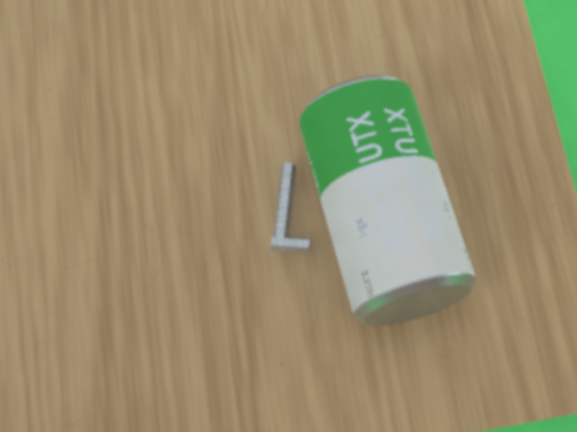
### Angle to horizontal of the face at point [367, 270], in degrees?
42 degrees

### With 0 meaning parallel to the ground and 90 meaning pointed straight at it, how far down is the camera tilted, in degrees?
70 degrees

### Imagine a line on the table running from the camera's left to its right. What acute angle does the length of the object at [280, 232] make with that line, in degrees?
84 degrees

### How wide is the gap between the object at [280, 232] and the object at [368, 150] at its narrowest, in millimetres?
16 mm

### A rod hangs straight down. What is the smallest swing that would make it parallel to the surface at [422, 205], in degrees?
64 degrees

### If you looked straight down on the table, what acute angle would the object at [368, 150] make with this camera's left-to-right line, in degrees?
76 degrees

